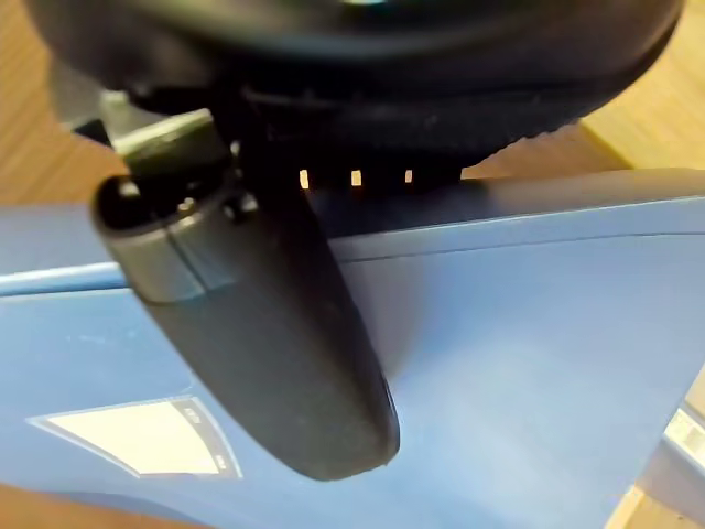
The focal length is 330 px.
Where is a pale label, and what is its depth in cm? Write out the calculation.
Location: (142, 435)
Opposite edges: (55, 435), (225, 437)
Apparent span = sqrt((225 - 55)^2 + (437 - 435)^2) = 170 px
Actual span: about 6.6 cm
Distance from the camera = focal length * actual span / apparent span = 330 * 6.6 / 170 = 12.8 cm
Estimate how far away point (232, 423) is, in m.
0.116
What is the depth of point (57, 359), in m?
0.098
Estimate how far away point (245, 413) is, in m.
0.070
